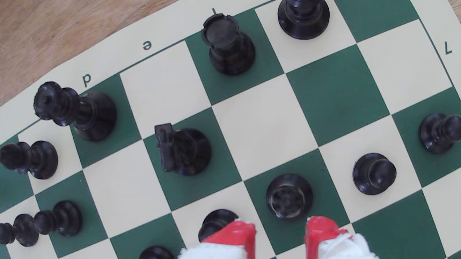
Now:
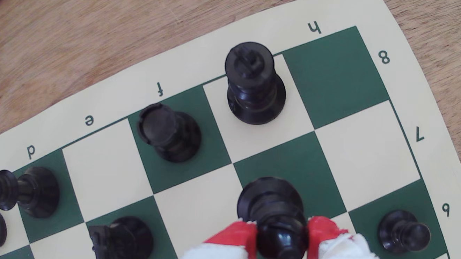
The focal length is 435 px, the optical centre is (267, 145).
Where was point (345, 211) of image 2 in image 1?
[388, 114]
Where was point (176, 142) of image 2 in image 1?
[234, 51]
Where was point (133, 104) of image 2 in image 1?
[189, 28]
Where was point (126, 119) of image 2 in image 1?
[184, 41]
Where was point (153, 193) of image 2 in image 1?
[211, 105]
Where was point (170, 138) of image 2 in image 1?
[232, 42]
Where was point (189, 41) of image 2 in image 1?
out of view
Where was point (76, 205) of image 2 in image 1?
[133, 124]
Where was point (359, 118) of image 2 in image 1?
[394, 34]
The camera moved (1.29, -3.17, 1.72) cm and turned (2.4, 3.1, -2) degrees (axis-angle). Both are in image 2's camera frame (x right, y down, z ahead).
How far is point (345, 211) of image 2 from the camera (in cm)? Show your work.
Match in image 1: (388, 114)
Lens distortion: small
Without the rotation = (388, 114) rotated by (-2.4, -3.1, 2) degrees = (363, 136)
Shift in y = 136 - 211 = -75 px
Pixels from centre = 136 - 145 = -9 px
Depth = (focal length · move down - pixels from centre · move ahead) / shift = (435 · (-3.17) - (-9) · 1.72) / (-75) = (-1378.95 - (-15.48)) / (-75) = -1363.47 / (-75) = 18.2 cm
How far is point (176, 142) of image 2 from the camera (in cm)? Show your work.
Match in image 1: (234, 51)
Lens distortion: small
Without the rotation = (234, 51) rotated by (-2.4, -3.1, 2) degrees = (214, 68)
Shift in y = 68 - 142 = -74 px
Pixels from centre = 68 - 145 = -77 px
Depth = (focal length · move down - pixels from centre · move ahead) / shift = (435 · (-3.17) - (-77) · 1.72) / (-74) = (-1378.95 - (-132.44)) / (-74) = -1246.51 / (-74) = 16.8 cm
